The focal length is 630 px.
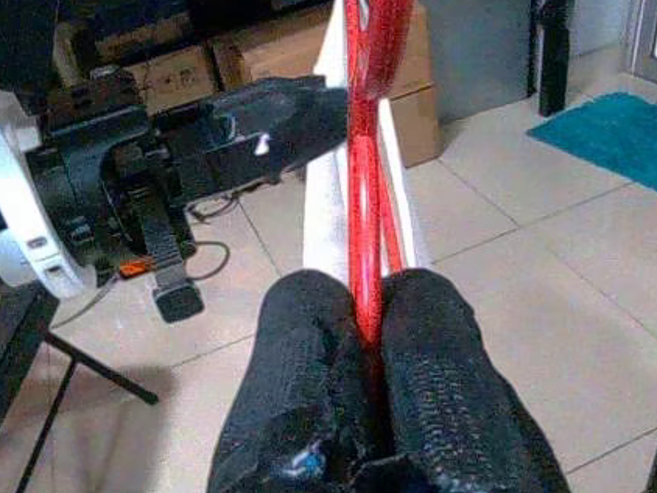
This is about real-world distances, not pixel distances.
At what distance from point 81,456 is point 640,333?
99.8 cm

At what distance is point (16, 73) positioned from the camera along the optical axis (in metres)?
0.159

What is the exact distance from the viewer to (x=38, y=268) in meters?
0.186

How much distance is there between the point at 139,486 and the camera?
1.042m

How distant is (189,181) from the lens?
19.6cm

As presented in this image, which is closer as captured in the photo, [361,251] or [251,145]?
[361,251]

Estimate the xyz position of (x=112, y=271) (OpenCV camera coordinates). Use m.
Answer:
(-0.072, 0.008, 0.209)

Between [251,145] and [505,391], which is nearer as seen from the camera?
[505,391]

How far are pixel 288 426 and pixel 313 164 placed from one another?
151 millimetres

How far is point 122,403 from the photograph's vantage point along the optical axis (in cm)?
117.0

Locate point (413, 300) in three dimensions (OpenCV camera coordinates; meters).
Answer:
(0.011, 0.007, 0.084)

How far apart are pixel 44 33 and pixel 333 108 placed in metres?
0.086

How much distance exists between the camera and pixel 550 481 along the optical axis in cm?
6.4

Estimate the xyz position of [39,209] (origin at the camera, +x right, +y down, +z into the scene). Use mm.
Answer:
(-82, -11, 178)

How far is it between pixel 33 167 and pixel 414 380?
14.9cm

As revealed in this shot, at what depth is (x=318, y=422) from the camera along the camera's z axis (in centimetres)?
6.3

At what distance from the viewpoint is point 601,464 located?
92.9 cm

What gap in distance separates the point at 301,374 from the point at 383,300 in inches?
0.92

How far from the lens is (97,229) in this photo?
0.620 ft
